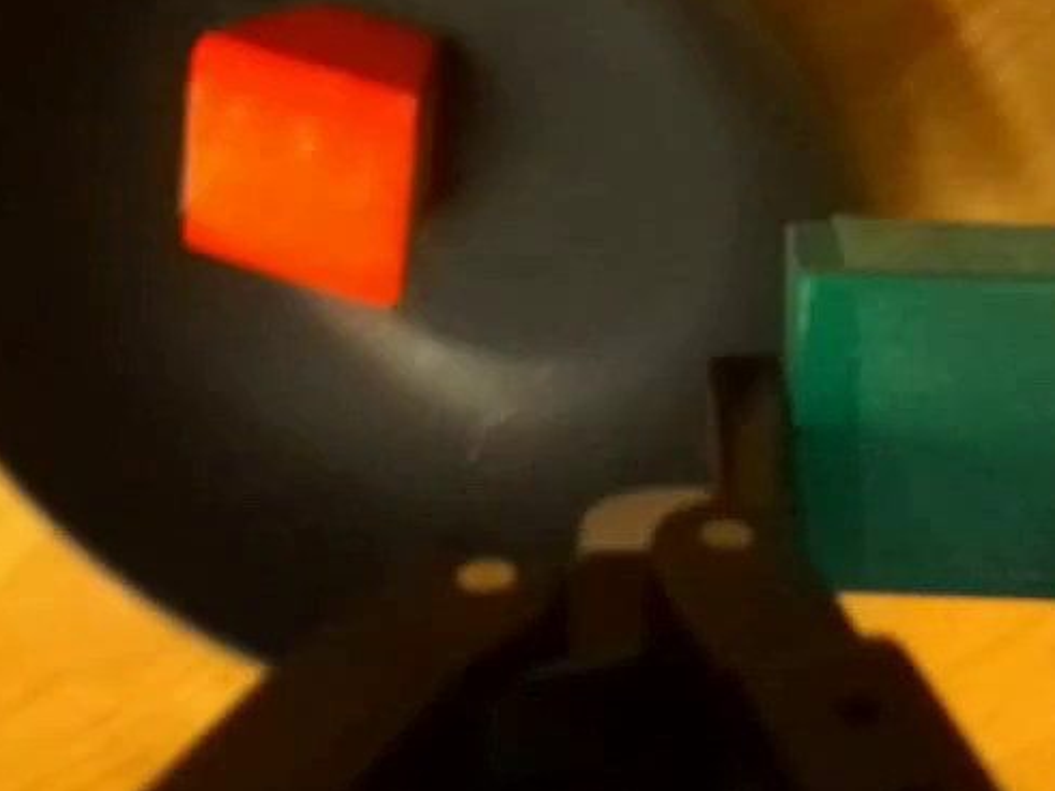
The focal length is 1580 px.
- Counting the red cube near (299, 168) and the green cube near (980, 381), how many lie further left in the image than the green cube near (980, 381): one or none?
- one
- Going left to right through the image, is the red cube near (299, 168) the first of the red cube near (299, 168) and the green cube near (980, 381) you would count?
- yes
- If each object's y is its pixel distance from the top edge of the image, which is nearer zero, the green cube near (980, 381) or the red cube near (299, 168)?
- the red cube
